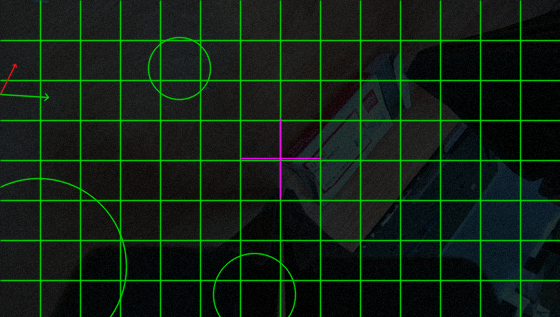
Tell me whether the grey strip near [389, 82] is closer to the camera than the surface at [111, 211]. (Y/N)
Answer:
N
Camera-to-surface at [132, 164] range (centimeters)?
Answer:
It's about 10.8 cm away.
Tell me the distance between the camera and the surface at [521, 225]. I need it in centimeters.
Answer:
Close to 46.3 cm.
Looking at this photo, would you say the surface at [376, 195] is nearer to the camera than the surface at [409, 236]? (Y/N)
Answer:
Y
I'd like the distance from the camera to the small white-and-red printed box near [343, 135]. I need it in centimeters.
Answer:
Maybe 15.1 cm.
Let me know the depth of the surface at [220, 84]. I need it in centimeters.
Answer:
Maybe 11.8 cm.
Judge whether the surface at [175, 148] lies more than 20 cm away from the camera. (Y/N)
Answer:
N
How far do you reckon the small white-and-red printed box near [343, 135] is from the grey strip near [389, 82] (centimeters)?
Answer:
It's about 4.2 cm.
